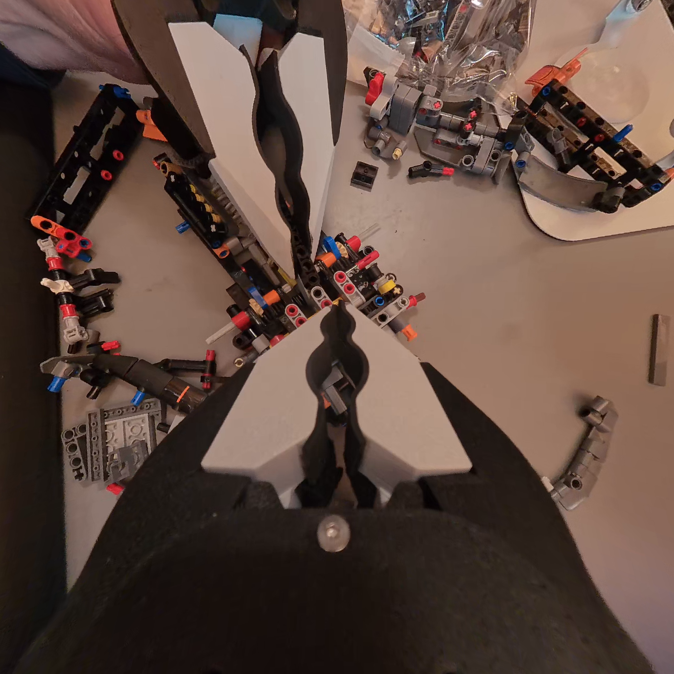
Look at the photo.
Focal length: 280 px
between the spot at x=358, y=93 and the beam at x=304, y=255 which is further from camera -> The spot at x=358, y=93.
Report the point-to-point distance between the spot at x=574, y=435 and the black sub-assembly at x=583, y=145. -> About 7.8 inches.
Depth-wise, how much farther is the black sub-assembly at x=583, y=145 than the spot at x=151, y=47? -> About 4.0 inches.
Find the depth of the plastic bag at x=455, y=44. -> About 7.7 inches.
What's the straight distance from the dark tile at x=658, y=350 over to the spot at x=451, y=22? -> About 10.3 inches.
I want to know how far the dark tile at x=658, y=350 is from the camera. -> About 7.3 inches.
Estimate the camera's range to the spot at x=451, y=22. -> About 7.7 inches.
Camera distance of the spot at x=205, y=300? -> About 7.4 inches.
